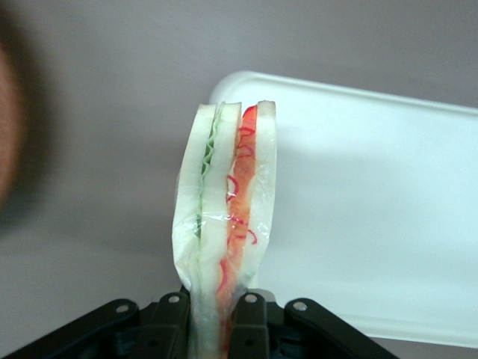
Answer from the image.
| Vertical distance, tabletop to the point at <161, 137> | 0.0cm |
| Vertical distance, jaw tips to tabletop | 13.8cm |
